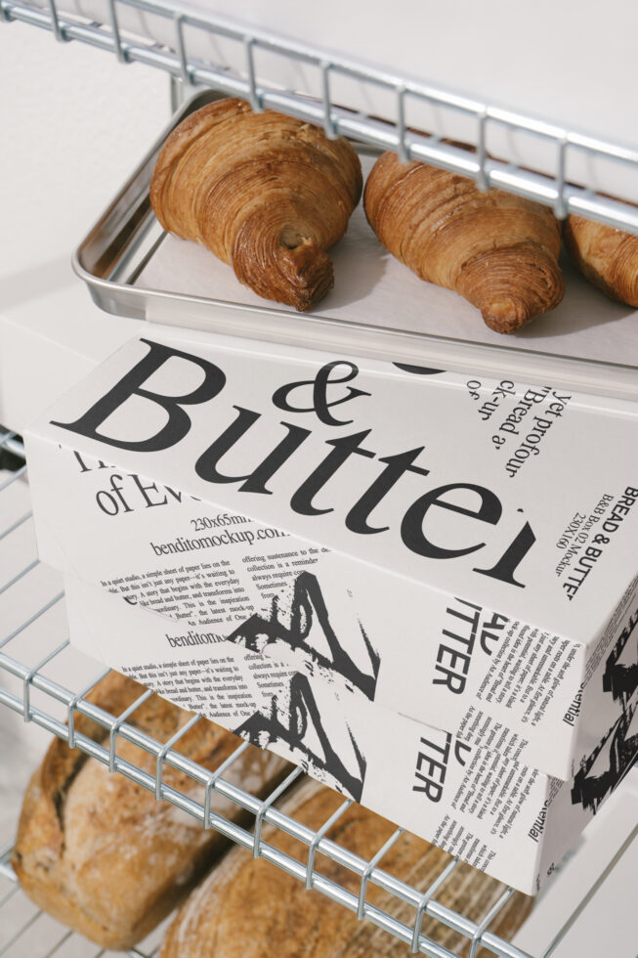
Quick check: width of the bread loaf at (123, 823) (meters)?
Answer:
0.106
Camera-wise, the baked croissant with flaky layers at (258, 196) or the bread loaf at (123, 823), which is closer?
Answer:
baked croissant with flaky layers
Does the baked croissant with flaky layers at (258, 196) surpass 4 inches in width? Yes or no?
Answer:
no
